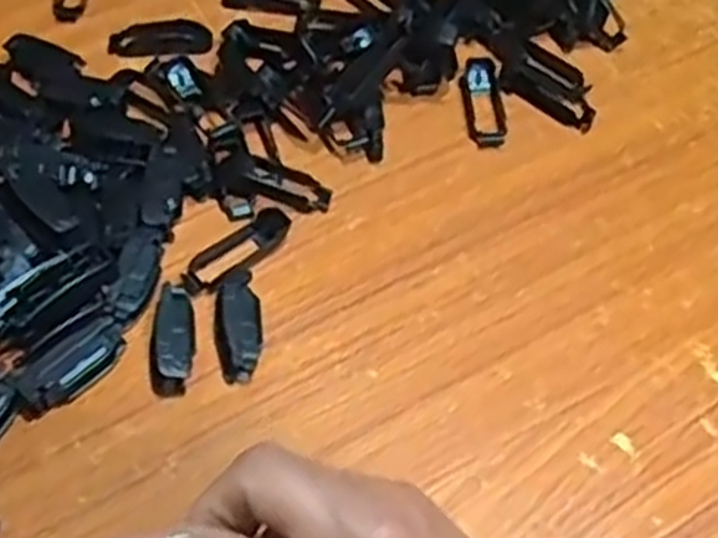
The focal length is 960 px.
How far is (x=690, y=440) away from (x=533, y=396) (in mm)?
66

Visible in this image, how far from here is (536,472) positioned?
390mm

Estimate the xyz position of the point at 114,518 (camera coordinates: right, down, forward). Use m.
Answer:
(-0.097, 0.098, 0.377)

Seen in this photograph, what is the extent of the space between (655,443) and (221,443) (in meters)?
0.18

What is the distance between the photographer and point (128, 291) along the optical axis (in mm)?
422

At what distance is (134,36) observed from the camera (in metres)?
0.53

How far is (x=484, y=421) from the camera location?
1.337 feet

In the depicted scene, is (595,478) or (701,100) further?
(701,100)

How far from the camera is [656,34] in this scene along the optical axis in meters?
0.55

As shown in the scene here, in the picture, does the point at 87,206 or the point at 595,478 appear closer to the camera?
the point at 595,478

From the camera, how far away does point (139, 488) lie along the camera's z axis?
0.38m

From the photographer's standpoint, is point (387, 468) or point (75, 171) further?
point (75, 171)

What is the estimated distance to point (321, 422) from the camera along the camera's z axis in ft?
1.32

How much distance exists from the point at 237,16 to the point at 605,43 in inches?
8.19

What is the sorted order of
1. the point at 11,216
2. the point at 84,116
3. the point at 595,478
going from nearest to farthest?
the point at 595,478 → the point at 11,216 → the point at 84,116

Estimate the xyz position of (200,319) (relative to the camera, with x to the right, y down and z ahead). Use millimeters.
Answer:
(-71, 23, 431)

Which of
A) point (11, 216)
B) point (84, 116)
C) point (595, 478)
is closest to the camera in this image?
point (595, 478)

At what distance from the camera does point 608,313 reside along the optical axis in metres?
0.44

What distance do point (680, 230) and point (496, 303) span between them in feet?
0.34

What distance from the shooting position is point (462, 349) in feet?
1.41

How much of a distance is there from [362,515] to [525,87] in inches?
11.78

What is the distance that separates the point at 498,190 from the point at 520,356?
0.09 m

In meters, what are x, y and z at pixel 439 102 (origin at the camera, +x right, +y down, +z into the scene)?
(0.043, -0.090, 0.516)
